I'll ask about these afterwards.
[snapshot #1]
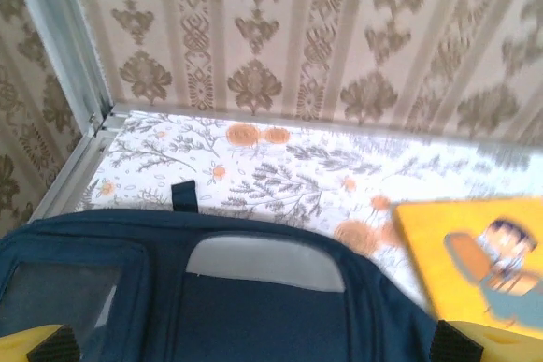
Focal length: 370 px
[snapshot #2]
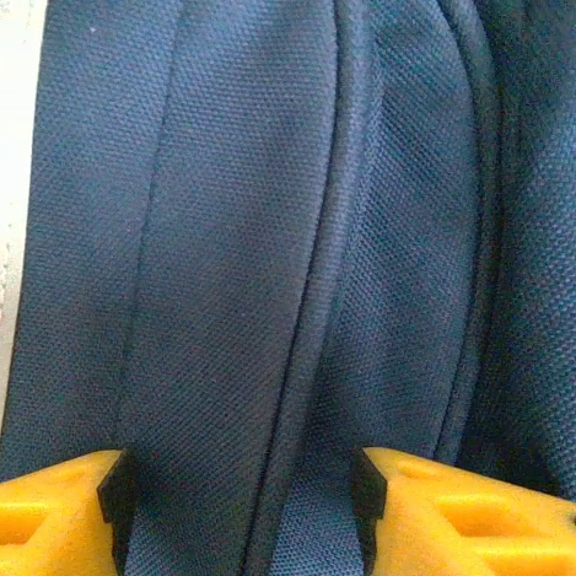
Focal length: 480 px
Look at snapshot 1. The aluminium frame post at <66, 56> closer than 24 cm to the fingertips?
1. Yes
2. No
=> 2. No
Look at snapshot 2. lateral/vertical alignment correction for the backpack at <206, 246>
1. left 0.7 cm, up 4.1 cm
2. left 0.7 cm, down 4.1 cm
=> 1. left 0.7 cm, up 4.1 cm
